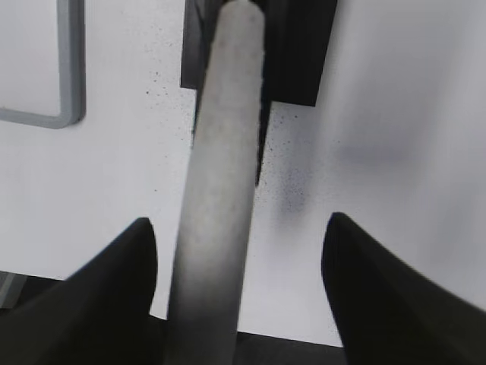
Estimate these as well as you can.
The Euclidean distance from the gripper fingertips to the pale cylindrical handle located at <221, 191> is 4.6 centimeters.
